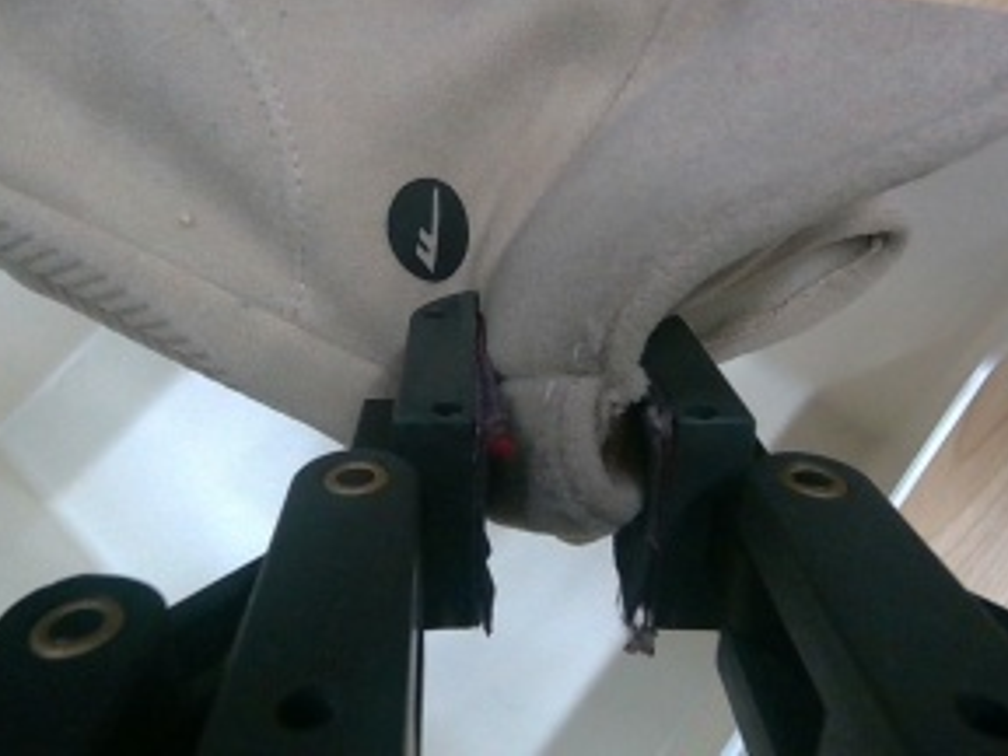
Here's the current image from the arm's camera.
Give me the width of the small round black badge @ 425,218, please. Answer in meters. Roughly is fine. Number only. 0.01
